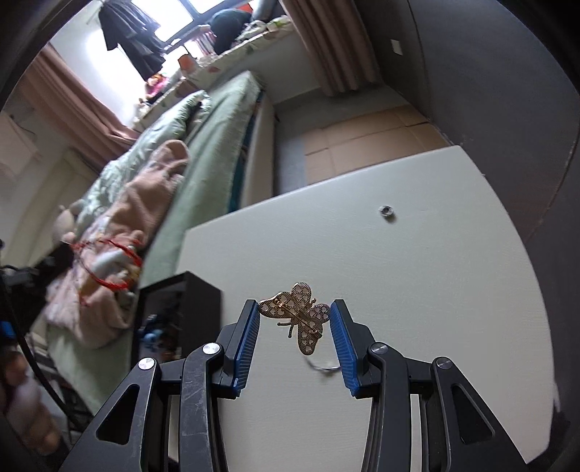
1. So how far away from us is the gold butterfly brooch near x=297, y=316 in this picture? Round it. Reply in plain English.
Looks like 12 centimeters.
2. is the table near x=417, y=291 closer than 30 centimeters to the camera
Reply YES or NO.
YES
3. At what distance from the camera does the spot at pixel x=458, y=295 appear? Round it. Reply in plain English.
The depth is 15 centimeters.
4. Tell me if the spot at pixel x=214, y=153 is nearer to the camera than 30 centimeters. Reply YES or NO.
NO
5. From the camera, how far is the spot at pixel x=128, y=327? Round it. Reply in plain English.
32 centimeters or so.
